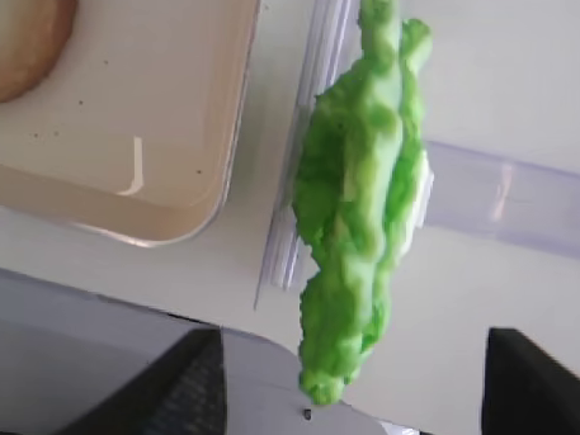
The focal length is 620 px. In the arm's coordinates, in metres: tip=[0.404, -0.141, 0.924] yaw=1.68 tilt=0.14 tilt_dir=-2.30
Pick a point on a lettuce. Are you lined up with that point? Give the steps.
Lettuce: pixel (359, 232)
Going straight down, the gripper lands at: (359, 337)
Error right in the picture ≈ 0.001 m
Error up in the picture ≈ 0.024 m
Picture right, in the arm's axes = (cos(yaw), sin(yaw)) = (cos(1.68), sin(1.68)) = (-0.109, 0.994)
Picture up, in the arm's axes = (-sin(yaw), cos(yaw)) = (-0.994, -0.109)
Move = error right × picture right + error up × picture up = 0.001 × (-0.109, 0.994) + 0.024 × (-0.994, -0.109) = (-0.024, -0.002) m
Goal = tip + move = (0.404, -0.141) + (-0.024, -0.002) = (0.380, -0.143) m
Distance to move = √((-0.024)² + (-0.002)²) = 0.024 m
Lined up (within 0.02 m)? 0.024 ≥ 0.02, so no
